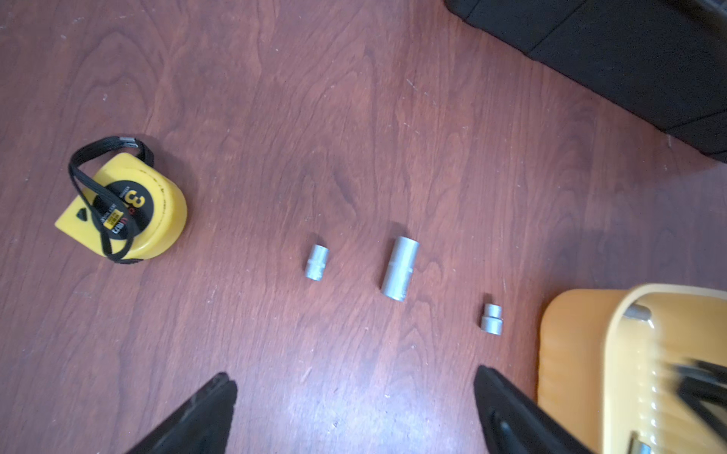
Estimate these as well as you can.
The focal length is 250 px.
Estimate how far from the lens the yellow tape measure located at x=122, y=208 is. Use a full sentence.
The range from the camera to the yellow tape measure located at x=122, y=208 is 14.9cm.
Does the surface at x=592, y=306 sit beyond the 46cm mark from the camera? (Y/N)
N
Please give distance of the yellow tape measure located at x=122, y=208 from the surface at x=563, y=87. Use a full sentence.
In the real scene, the yellow tape measure located at x=122, y=208 and the surface at x=563, y=87 are separated by 39.0cm, point to point.
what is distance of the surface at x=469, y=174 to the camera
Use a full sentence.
Seen from the camera, the surface at x=469, y=174 lies at a depth of 23.5cm.
